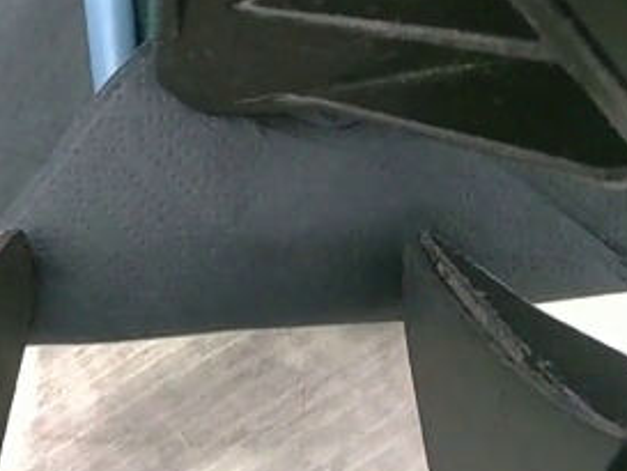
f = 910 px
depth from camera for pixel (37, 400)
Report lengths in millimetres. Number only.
159
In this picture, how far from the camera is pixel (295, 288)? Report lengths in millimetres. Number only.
158
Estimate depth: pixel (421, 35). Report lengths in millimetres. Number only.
94
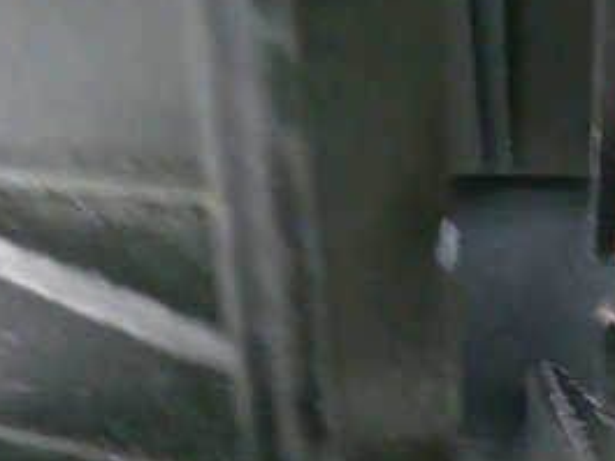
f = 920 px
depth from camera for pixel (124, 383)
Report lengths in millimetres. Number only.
66
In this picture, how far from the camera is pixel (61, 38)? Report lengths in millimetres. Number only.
61
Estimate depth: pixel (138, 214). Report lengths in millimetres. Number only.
60
